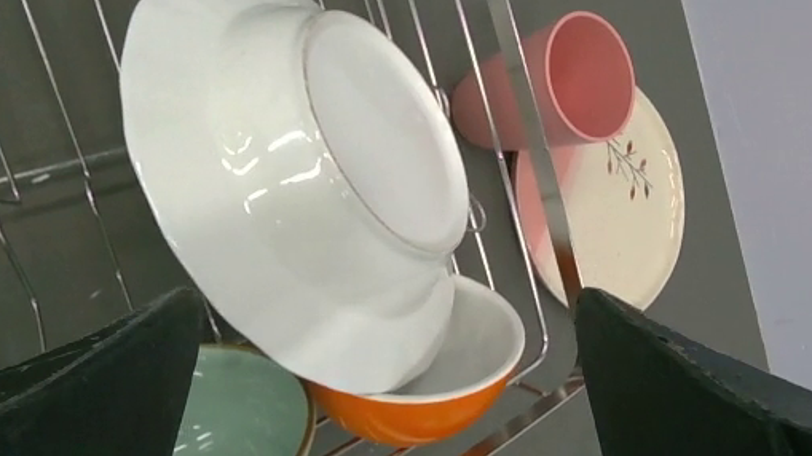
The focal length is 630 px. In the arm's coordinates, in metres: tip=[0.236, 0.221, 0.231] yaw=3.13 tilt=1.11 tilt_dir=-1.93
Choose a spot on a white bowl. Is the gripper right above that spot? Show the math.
White bowl: pixel (295, 157)
Spot straight below the gripper: (254, 301)
Offset right in the picture: about 0.012 m
Offset up in the picture: about 0.052 m
Picture right, in the arm's axes = (cos(yaw), sin(yaw)) = (cos(3.13), sin(3.13)) = (-1.000, 0.012)
Picture up, in the arm's axes = (-sin(yaw), cos(yaw)) = (-0.012, -1.000)
Move = offset right * picture right + offset up * picture up = 0.012 * (-1.000, 0.012) + 0.052 * (-0.012, -1.000) = (-0.013, -0.052) m
Target = tip + move = (0.236, 0.221) + (-0.013, -0.052) = (0.223, 0.169) m
Length of the move = sqrt((-0.013)^2 + (-0.052)^2) = 0.054 m
Lined up (within 0.02 m)? 0.054 >= 0.02, so no
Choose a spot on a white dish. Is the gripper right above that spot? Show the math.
White dish: pixel (621, 185)
Spot straight below the gripper: (254, 301)
Offset right in the picture: about 0.372 m
Offset up in the picture: about 0.099 m
Picture right, in the arm's axes = (cos(yaw), sin(yaw)) = (cos(3.13), sin(3.13)) = (-1.000, 0.012)
Picture up, in the arm's axes = (-sin(yaw), cos(yaw)) = (-0.012, -1.000)
Move = offset right * picture right + offset up * picture up = 0.372 * (-1.000, 0.012) + 0.099 * (-0.012, -1.000) = (-0.373, -0.095) m
Target = tip + move = (0.236, 0.221) + (-0.373, -0.095) = (-0.137, 0.126) m
Length of the move = sqrt((-0.373)^2 + (-0.095)^2) = 0.385 m
Lined up (within 0.02 m)? 0.385 >= 0.02, so no
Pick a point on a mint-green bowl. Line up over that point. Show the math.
Mint-green bowl: pixel (246, 437)
Spot straight below the gripper: (254, 301)
Offset right in the picture: about 0.016 m
Offset up in the picture: about -0.056 m
Picture right, in the arm's axes = (cos(yaw), sin(yaw)) = (cos(3.13), sin(3.13)) = (-1.000, 0.012)
Picture up, in the arm's axes = (-sin(yaw), cos(yaw)) = (-0.012, -1.000)
Move = offset right * picture right + offset up * picture up = 0.016 * (-1.000, 0.012) + (-0.056) * (-0.012, -1.000) = (-0.015, 0.056) m
Target = tip + move = (0.236, 0.221) + (-0.015, 0.056) = (0.221, 0.277) m
Length of the move = sqrt((-0.015)^2 + 0.056^2) = 0.058 m
Already lined up (within 0.02 m)? 0.058 >= 0.02, so no
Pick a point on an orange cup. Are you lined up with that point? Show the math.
Orange cup: pixel (452, 396)
Spot straight below the gripper: (254, 301)
Offset right in the picture: about 0.087 m
Offset up in the picture: about -0.039 m
Picture right, in the arm's axes = (cos(yaw), sin(yaw)) = (cos(3.13), sin(3.13)) = (-1.000, 0.012)
Picture up, in the arm's axes = (-sin(yaw), cos(yaw)) = (-0.012, -1.000)
Move = offset right * picture right + offset up * picture up = 0.087 * (-1.000, 0.012) + (-0.039) * (-0.012, -1.000) = (-0.087, 0.040) m
Target = tip + move = (0.236, 0.221) + (-0.087, 0.040) = (0.149, 0.261) m
Length of the move = sqrt((-0.087)^2 + 0.040^2) = 0.096 m
Lined up (within 0.02 m)? 0.096 >= 0.02, so no
